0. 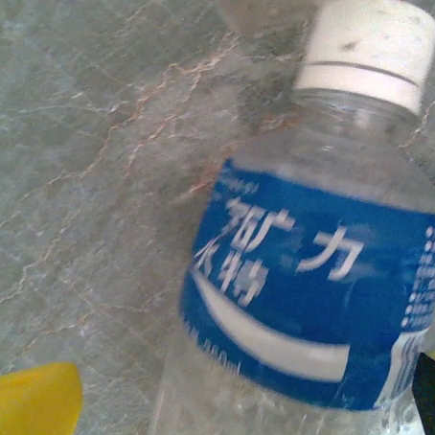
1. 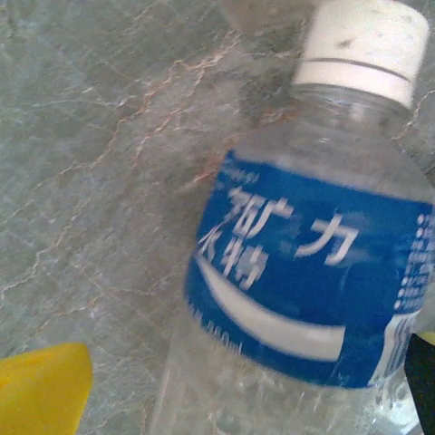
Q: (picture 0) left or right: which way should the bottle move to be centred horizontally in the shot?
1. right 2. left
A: 2
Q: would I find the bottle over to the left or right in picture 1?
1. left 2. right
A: 2
